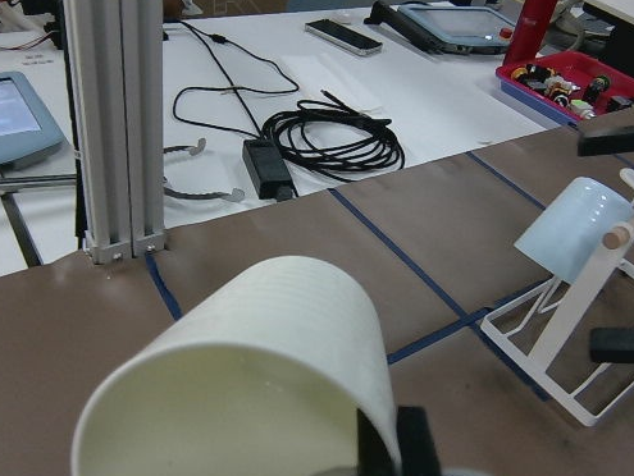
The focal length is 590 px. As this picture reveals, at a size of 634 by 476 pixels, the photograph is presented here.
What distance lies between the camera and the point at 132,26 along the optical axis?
0.43 m

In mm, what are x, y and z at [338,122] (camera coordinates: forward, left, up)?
(983, -36, 193)

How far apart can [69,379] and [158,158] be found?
0.19m

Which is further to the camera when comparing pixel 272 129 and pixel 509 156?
pixel 272 129

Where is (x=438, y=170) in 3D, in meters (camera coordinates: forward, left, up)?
(0.782, -0.162, 0.090)

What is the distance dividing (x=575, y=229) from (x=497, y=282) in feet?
0.50

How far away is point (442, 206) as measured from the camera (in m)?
0.72

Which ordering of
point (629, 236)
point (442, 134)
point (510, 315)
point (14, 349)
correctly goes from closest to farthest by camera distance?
point (629, 236) < point (14, 349) < point (510, 315) < point (442, 134)

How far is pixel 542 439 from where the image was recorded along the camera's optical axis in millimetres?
484

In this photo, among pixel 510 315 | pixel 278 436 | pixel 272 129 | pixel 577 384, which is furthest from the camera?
pixel 272 129

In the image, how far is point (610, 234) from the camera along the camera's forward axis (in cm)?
41.9

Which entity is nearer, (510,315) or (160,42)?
(160,42)

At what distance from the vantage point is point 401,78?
45.99 inches

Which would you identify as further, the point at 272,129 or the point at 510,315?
the point at 272,129

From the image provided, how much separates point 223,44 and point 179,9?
0.38m

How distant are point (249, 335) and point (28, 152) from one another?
71.8 centimetres

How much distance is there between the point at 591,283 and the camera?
1.487 ft

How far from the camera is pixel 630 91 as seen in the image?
1.24 meters

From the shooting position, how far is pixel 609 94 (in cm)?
122.8

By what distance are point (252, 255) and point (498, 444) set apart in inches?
11.39

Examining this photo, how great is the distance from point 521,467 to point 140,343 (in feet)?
1.06

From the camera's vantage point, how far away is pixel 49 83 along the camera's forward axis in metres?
0.95

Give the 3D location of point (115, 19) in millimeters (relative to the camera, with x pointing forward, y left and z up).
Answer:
(422, 140, 153)
